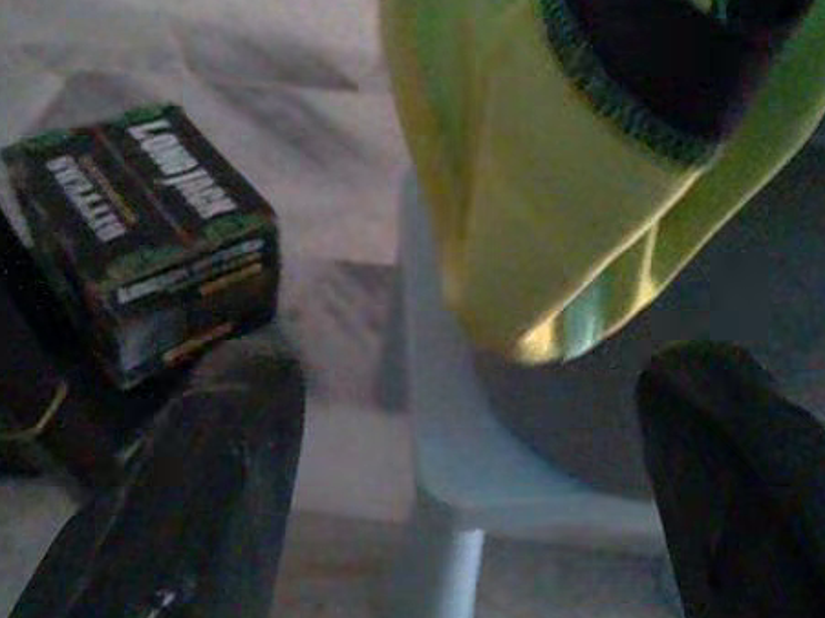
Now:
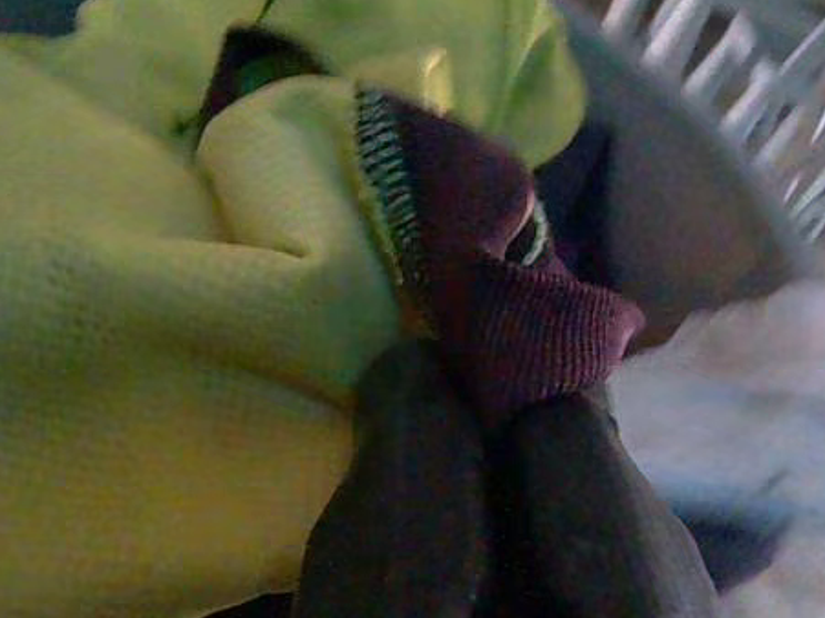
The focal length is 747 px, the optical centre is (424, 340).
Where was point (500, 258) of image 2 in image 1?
on the gripper
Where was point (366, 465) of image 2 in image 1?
on the gripper
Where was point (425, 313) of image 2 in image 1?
moved
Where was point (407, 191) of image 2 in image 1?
moved
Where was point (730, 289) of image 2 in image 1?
out of view
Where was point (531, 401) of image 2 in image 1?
on the gripper
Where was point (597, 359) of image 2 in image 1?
on the gripper
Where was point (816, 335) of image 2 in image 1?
out of view
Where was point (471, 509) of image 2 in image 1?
on the gripper
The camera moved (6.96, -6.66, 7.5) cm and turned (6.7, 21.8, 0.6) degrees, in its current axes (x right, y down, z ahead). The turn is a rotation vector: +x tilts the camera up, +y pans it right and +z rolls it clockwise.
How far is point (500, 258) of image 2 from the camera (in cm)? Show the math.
In image 1: it moves with the camera, so can't triangulate
Depth by eye ≈ 8.3 cm
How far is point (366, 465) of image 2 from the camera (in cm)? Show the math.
In image 1: it moves with the camera, so can't triangulate
Depth by eye ≈ 6.8 cm
